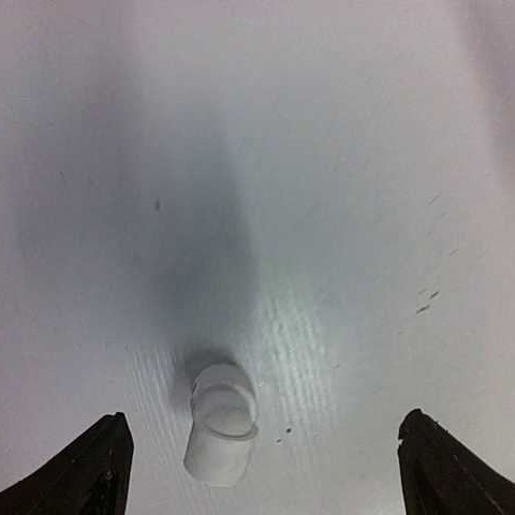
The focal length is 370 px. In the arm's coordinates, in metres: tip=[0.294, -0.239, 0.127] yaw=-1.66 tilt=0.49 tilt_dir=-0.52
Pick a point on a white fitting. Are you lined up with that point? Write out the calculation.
White fitting: pixel (222, 401)
Where the gripper would land: (227, 338)
Offset right in the image ≈ -0.008 m
Offset up in the image ≈ -0.024 m
Image right, in the arm's axes = (cos(yaw), sin(yaw)) = (cos(-1.66), sin(-1.66)) = (-0.089, -0.996)
Image up, in the arm's axes = (-sin(yaw), cos(yaw)) = (0.996, -0.089)
Move = offset right · image right + offset up · image up = -0.008 · (-0.089, -0.996) + (-0.024) · (0.996, -0.089) = (-0.023, 0.010) m
Goal = tip + move = (0.294, -0.239) + (-0.023, 0.010) = (0.271, -0.229) m
Length of the move = √((-0.023)² + 0.010²) = 0.025 m
Lined up (within 0.02 m)? 0.025 ≥ 0.02, so no
